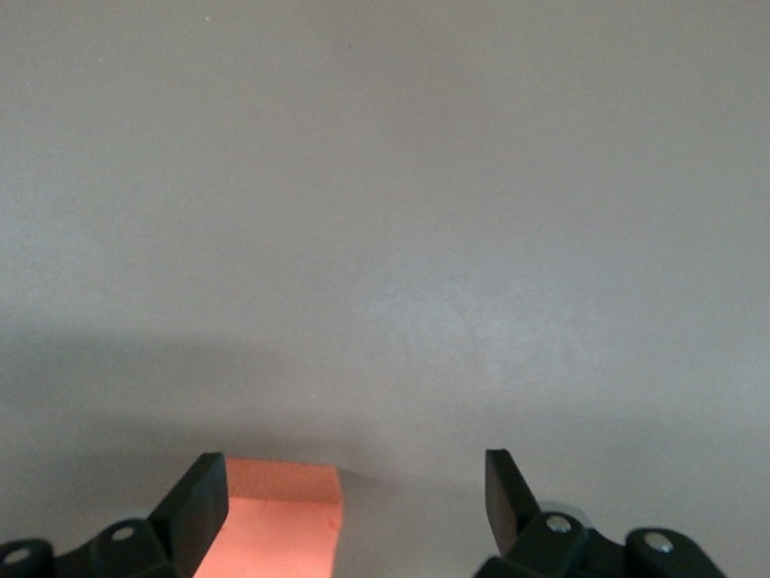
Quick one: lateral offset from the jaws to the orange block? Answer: left by 33mm
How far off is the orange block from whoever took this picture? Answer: about 190mm
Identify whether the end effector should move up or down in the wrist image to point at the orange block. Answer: down
